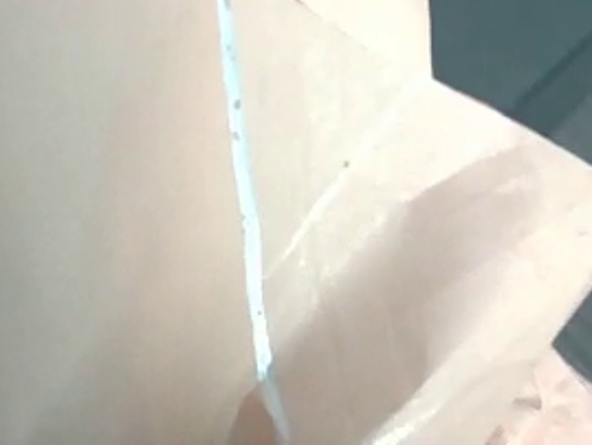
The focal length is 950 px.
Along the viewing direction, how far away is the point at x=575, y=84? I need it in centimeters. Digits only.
36.5
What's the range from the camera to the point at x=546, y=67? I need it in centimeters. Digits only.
35.4
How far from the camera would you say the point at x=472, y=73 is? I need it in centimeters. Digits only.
32.5
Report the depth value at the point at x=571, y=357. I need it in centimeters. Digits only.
51.2
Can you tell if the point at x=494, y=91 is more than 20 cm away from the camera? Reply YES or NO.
YES
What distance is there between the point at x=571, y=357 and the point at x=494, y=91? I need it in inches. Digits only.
9.0
